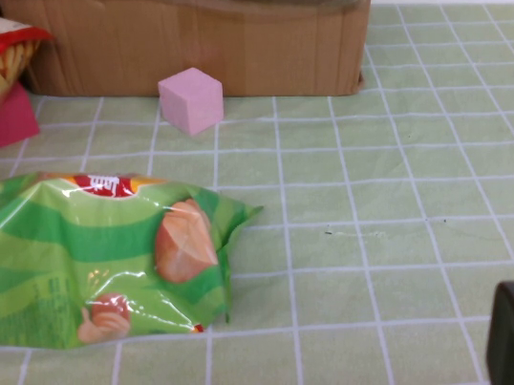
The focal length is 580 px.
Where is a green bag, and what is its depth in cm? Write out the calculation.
Position in the image: (106, 256)
Edge pixels: (130, 176), (130, 335)
Apparent span = 335 − 176 = 159 px
Actual span ≈ 9.0 cm
Depth = focal length × actual span ÷ apparent span = 580 × 9.0 ÷ 159 = 32.8 cm
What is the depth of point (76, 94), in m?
0.50
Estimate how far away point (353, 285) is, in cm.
36.3
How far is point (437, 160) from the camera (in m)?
0.46
